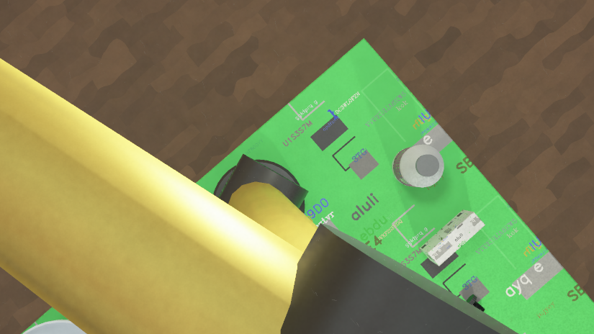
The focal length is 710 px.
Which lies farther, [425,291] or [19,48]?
[19,48]

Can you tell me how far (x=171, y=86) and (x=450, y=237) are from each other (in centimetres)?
120.6

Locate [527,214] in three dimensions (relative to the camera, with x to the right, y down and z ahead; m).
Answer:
(0.653, 0.136, 2.011)

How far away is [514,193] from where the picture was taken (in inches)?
79.20

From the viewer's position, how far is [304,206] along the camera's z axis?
1.06 metres

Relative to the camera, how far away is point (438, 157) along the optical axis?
979 millimetres

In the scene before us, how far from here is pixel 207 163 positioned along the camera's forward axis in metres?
2.02

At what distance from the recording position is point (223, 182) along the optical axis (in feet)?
3.46

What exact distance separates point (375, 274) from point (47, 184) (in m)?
0.14

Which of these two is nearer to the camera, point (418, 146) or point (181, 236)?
point (181, 236)

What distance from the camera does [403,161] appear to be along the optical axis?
98.7 centimetres

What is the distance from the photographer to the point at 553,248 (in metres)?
2.01

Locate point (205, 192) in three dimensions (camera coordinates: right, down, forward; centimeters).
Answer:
(-4.1, 1.1, 31.6)

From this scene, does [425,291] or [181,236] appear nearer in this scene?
[425,291]

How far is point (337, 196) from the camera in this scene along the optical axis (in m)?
1.09

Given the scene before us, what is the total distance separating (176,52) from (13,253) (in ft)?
5.81

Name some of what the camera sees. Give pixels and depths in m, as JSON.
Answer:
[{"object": "bottle", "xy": [417, 166], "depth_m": 0.947}, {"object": "box", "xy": [452, 237], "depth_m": 1.017}]

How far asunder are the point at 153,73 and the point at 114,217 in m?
1.79
